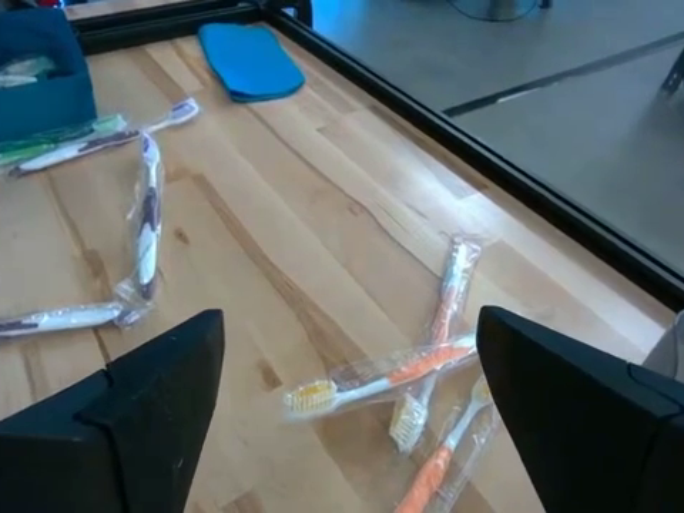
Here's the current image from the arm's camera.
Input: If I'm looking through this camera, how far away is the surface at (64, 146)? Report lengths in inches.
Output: 16 inches
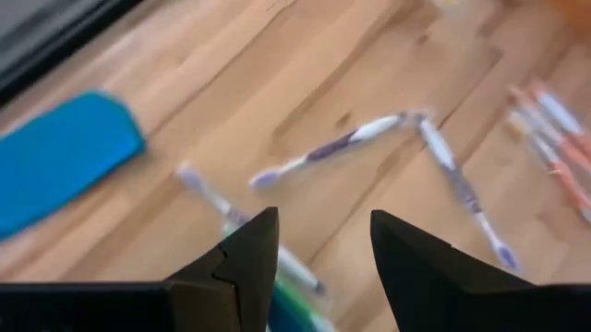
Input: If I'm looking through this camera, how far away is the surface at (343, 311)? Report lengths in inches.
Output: 11 inches
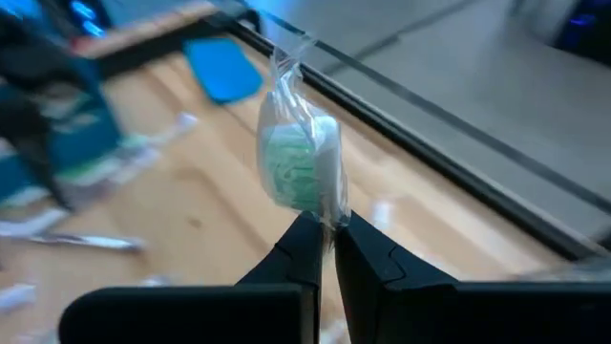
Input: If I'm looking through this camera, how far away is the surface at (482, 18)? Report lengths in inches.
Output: 97 inches
